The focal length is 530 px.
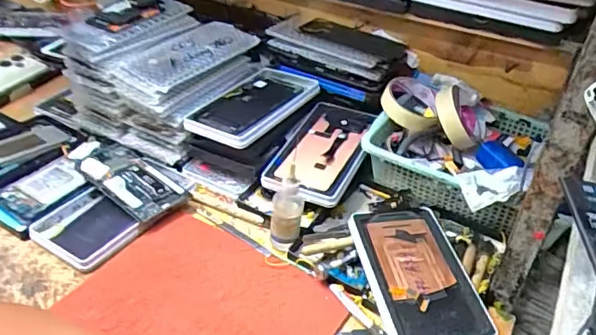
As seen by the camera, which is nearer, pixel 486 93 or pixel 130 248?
pixel 130 248

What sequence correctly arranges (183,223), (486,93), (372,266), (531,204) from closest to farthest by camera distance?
1. (531,204)
2. (372,266)
3. (183,223)
4. (486,93)

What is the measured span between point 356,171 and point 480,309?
0.234 meters

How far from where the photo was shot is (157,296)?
0.530 meters

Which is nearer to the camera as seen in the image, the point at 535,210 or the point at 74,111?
the point at 535,210

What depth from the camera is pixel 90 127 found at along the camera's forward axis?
71.9cm

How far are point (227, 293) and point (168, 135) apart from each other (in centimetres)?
23.1

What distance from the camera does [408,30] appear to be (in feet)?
2.304

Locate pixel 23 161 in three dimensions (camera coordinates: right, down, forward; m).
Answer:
(-0.347, -0.008, 0.664)

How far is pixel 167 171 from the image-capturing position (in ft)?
2.233

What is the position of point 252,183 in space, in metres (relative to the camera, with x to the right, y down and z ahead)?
(-0.056, 0.020, 0.654)

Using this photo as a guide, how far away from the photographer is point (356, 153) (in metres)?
0.660

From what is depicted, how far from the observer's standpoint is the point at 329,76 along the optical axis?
0.730m

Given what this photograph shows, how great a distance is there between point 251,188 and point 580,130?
0.373 meters

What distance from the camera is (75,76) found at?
0.677 meters

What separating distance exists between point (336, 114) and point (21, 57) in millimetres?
531

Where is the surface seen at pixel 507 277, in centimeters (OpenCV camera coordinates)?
(21.4, 11.2, 53.8)

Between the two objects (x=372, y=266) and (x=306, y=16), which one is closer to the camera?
(x=372, y=266)

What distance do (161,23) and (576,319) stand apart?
1.959 ft

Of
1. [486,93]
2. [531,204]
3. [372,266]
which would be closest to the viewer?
[531,204]

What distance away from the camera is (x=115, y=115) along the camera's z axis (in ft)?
2.250

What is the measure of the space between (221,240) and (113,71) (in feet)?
0.811

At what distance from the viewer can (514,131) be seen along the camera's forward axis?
2.333ft
